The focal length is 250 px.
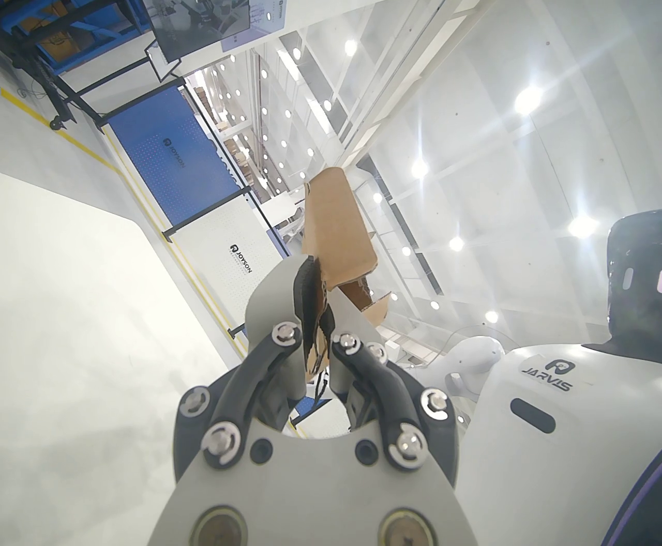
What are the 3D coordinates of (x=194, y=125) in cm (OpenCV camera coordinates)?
(-143.5, -178.8, 283.7)

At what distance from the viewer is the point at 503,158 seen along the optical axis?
3.175 m

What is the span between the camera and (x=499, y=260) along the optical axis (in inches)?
163.09

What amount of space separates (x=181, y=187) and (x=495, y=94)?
3903mm

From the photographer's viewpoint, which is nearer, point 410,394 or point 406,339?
point 410,394

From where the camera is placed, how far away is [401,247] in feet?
19.787

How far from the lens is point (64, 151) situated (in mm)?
1640

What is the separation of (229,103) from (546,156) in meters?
6.231

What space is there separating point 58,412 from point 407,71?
4.262m

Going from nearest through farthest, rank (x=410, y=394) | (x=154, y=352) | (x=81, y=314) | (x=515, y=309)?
(x=410, y=394) → (x=81, y=314) → (x=154, y=352) → (x=515, y=309)

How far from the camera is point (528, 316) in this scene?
4148mm

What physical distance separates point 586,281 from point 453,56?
3482mm

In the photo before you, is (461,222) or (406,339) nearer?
(461,222)

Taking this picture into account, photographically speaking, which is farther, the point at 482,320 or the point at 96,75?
the point at 482,320

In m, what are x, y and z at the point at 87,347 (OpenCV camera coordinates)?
(-0.276, 0.084, 0.282)

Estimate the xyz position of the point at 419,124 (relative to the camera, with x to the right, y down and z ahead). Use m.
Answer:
(1.644, -2.431, 3.831)

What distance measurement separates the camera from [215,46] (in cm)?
257.1

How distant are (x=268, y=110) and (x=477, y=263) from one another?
18.941 ft

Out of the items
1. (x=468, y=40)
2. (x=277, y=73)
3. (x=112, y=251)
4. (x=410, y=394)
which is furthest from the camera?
(x=277, y=73)

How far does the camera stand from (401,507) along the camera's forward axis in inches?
1.86

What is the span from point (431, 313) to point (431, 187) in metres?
3.259

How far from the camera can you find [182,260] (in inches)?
113.60

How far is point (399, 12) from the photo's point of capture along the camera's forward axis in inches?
108.90
